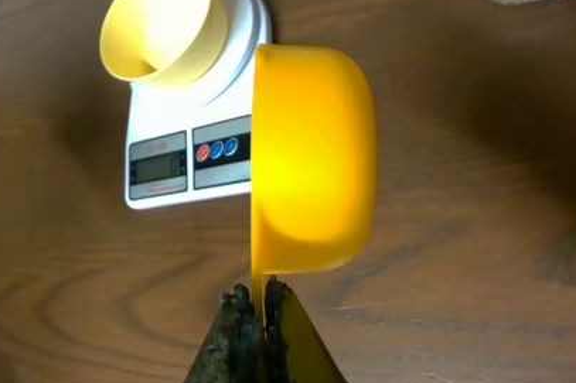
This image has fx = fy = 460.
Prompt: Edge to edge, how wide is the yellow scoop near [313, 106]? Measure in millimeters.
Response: I'd estimate 27 mm.

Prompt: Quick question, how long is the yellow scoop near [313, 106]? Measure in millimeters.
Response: It's 52 mm long.

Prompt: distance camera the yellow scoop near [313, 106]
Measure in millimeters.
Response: Close to 98 mm.

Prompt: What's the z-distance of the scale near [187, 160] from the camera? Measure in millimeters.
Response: Approximately 402 mm.

